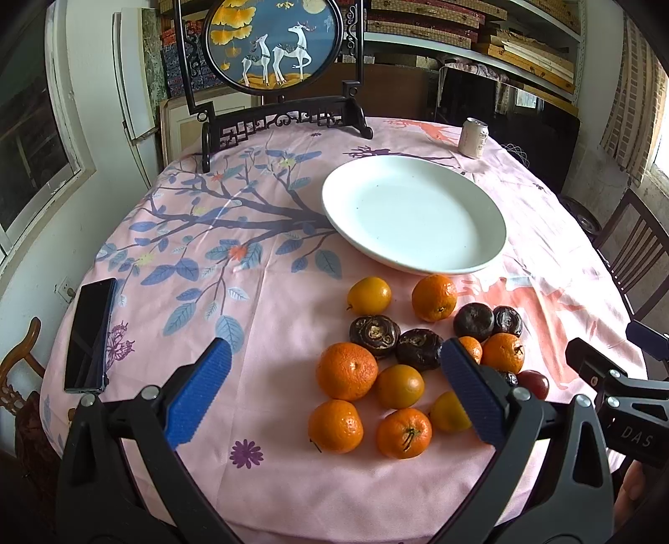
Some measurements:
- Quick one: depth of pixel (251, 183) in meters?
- 0.408 meters.
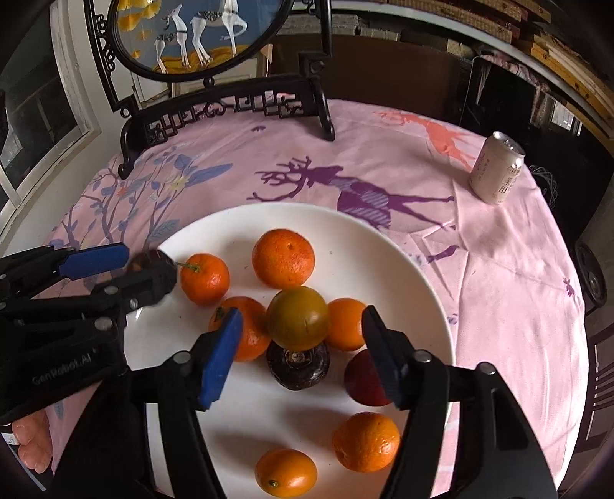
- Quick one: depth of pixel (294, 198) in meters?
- 0.250 meters.
